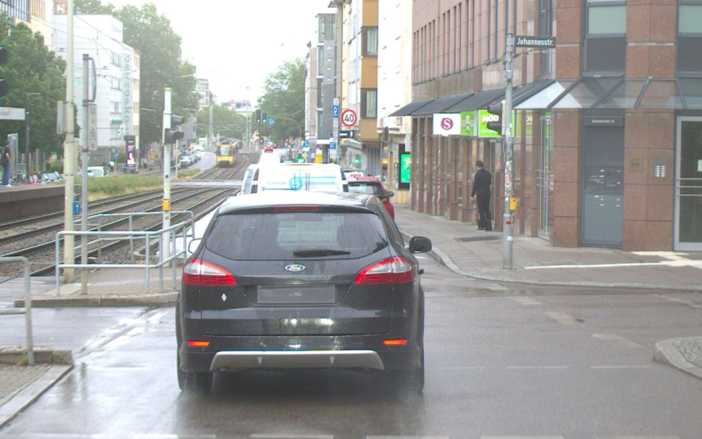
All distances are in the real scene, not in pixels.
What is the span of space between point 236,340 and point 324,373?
64 centimetres

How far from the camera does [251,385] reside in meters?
12.7

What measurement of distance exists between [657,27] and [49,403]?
23.4 metres

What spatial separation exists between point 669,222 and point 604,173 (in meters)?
1.68

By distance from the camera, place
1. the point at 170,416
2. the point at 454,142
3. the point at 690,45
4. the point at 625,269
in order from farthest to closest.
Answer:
the point at 454,142
the point at 690,45
the point at 625,269
the point at 170,416

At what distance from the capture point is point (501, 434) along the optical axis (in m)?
11.6

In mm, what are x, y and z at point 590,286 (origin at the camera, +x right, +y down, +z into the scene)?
(3410, 957, 26860)

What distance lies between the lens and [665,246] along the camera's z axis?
34.8 metres

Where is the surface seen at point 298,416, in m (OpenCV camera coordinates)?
(-0.35, 1.31, 12.52)

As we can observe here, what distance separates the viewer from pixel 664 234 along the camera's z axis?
3481 cm

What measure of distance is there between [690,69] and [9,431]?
81.9ft

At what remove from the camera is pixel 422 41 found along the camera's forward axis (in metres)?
77.1

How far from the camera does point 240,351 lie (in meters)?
12.7

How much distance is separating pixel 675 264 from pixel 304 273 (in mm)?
19603

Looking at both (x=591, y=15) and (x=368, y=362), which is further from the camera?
(x=591, y=15)

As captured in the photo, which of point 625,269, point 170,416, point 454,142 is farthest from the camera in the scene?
point 454,142

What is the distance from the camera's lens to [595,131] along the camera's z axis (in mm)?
35807

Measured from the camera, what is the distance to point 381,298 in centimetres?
1264

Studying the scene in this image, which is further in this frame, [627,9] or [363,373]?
[627,9]

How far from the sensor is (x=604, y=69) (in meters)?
35.7

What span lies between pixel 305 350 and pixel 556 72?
89.6 feet

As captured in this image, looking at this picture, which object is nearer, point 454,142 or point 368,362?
point 368,362

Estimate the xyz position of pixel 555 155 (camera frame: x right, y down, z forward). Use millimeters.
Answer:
(4268, -1318, 39232)
